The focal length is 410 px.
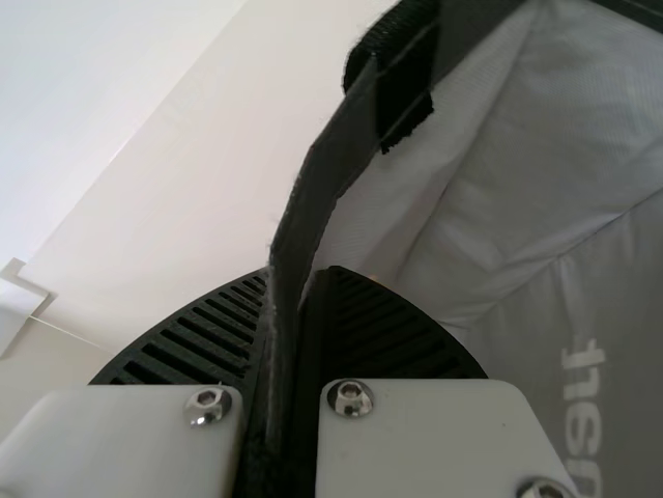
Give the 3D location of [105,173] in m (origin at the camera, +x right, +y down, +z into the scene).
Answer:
(-0.254, -0.077, 0.450)

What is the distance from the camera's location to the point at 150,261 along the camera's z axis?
0.538m

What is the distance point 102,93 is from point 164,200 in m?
0.128

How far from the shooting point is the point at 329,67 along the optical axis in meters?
0.364

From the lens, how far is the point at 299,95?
15.04 inches

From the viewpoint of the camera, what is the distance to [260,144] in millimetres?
417

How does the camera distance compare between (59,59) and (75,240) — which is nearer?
(59,59)

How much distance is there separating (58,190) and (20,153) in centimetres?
5.2

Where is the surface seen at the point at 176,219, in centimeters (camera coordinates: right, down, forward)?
(-18.7, -2.8, 48.7)

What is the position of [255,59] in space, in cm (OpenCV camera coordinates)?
(-6.9, -16.5, 36.4)

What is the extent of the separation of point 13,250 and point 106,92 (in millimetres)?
294

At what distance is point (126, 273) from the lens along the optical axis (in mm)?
553

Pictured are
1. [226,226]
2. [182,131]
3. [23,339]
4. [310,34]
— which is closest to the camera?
[310,34]

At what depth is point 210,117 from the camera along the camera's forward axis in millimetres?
402

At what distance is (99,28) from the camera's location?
355 mm

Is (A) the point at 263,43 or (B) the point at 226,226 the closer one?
(A) the point at 263,43

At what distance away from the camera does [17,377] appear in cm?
57.0

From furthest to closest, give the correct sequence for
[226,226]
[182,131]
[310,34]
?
[226,226] > [182,131] > [310,34]

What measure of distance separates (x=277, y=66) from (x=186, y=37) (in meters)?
0.082

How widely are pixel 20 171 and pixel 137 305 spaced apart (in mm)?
235

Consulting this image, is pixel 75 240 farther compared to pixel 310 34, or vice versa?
pixel 75 240

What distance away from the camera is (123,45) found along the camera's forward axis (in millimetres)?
363

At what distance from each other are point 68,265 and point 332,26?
46.5 centimetres
